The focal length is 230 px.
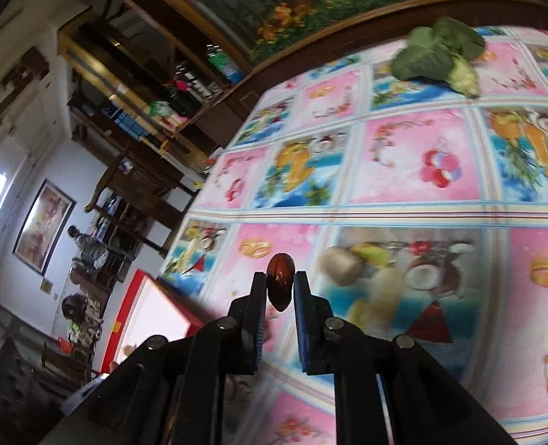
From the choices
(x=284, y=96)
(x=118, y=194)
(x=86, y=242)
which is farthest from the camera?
(x=86, y=242)

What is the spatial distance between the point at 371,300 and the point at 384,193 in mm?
95

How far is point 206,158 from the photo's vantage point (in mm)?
2095

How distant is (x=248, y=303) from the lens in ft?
0.30

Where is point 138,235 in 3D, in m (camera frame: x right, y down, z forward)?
(-0.731, 0.071, 1.098)

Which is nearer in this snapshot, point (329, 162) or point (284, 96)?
point (329, 162)

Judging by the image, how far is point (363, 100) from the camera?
0.28 meters

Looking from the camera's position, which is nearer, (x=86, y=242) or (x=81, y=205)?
(x=86, y=242)

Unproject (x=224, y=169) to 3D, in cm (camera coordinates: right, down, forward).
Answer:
(-9.3, -10.0, 42.4)

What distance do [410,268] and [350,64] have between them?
1.231 feet

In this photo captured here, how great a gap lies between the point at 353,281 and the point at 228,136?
64.06 inches

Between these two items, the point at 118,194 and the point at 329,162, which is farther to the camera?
the point at 118,194

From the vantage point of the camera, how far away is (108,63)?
50.78 inches

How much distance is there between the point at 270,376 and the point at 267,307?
0.07 metres

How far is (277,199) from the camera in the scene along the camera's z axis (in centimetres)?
28.3

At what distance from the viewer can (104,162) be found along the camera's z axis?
3.76m

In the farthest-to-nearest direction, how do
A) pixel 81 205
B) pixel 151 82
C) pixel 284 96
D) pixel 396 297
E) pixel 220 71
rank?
pixel 81 205, pixel 151 82, pixel 220 71, pixel 284 96, pixel 396 297

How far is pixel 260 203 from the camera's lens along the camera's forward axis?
302 millimetres

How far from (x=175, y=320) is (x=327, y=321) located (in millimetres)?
257

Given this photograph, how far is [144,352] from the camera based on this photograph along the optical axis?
5.9 centimetres

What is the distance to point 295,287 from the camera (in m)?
0.11

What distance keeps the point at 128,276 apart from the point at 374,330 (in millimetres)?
3884

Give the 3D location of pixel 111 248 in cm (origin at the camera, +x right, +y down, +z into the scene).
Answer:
(-259.3, 41.4, 302.0)
